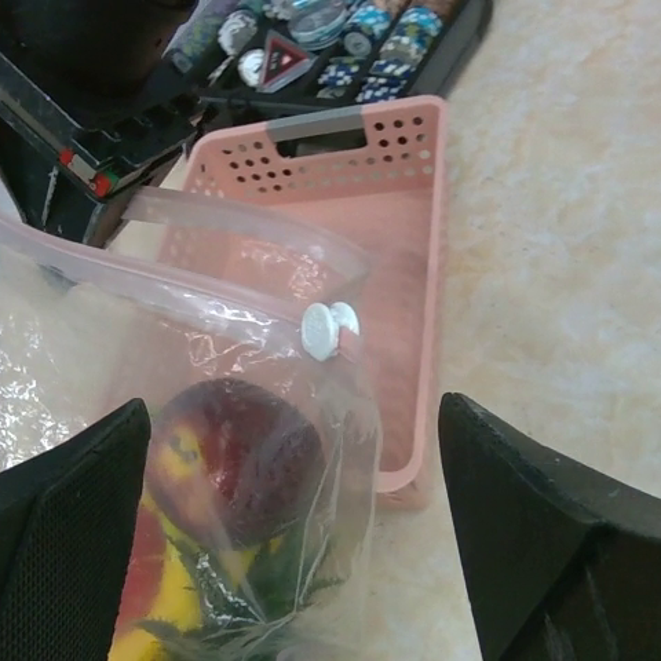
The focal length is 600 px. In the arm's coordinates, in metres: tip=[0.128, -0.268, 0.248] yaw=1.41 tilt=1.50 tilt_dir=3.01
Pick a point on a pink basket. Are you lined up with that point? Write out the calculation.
Pink basket: at (362, 192)
Going straight down, the gripper lands at: (436, 600)
Error right in the image: about -0.020 m
Error up in the image: about 0.328 m
Image right, in the arm's axes = (cos(yaw), sin(yaw)) = (cos(1.41), sin(1.41)) = (0.160, 0.987)
Image up, in the arm's axes = (-sin(yaw), cos(yaw)) = (-0.987, 0.160)
Move = error right * image right + error up * image up = -0.020 * (0.160, 0.987) + 0.328 * (-0.987, 0.160) = (-0.327, 0.033) m
New position = tip + move = (0.128, -0.268) + (-0.327, 0.033) = (-0.199, -0.235) m
Distance to move = sqrt((-0.327)^2 + 0.033^2) = 0.329 m
Lined up (within 0.02 m)? 0.329 >= 0.02, so no
